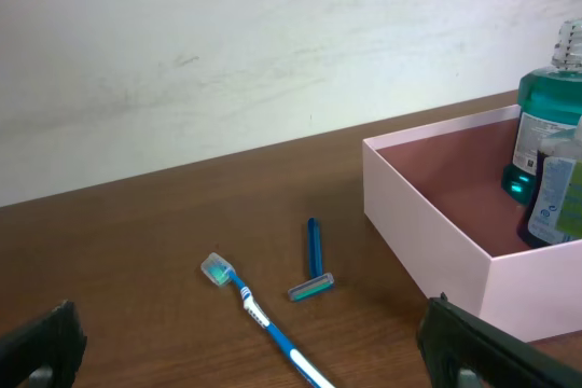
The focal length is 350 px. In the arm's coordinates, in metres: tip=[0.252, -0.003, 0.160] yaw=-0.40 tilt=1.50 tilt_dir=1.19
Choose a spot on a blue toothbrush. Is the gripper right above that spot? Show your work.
Blue toothbrush: at (218, 269)
Spot straight below the gripper: below the picture
Error right in the picture ≈ -0.068 m
Error up in the picture ≈ 0.201 m
Picture right, in the arm's axes = (cos(yaw), sin(yaw)) = (cos(-0.40), sin(-0.40)) = (0.921, -0.389)
Picture up, in the arm's axes = (-sin(yaw), cos(yaw)) = (0.389, 0.921)
Move = error right × picture right + error up × picture up = -0.068 × (0.921, -0.389) + 0.201 × (0.389, 0.921) = (0.016, 0.212) m
Target = tip + move = (0.252, -0.003) + (0.016, 0.212) = (0.268, 0.209) m
Length of the move = √(0.016² + 0.212²) = 0.213 m
Lined up (within 0.02 m)? 0.213 ≥ 0.02, so no
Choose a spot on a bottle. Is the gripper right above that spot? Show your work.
Bottle: at (558, 87)
Spot straight below the gripper: below the picture
Error right in the picture ≈ 0.252 m
Error up in the picture ≈ 0.235 m
Picture right, in the arm's axes = (cos(yaw), sin(yaw)) = (cos(-0.40), sin(-0.40)) = (0.921, -0.389)
Picture up, in the arm's axes = (-sin(yaw), cos(yaw)) = (0.389, 0.921)
Move = error right × picture right + error up × picture up = 0.252 × (0.921, -0.389) + 0.235 × (0.389, 0.921) = (0.324, 0.118) m
Target = tip + move = (0.252, -0.003) + (0.324, 0.118) = (0.576, 0.115) m
Length of the move = √(0.324² + 0.118²) = 0.345 m
Lined up (within 0.02 m)? 0.345 ≥ 0.02, so no
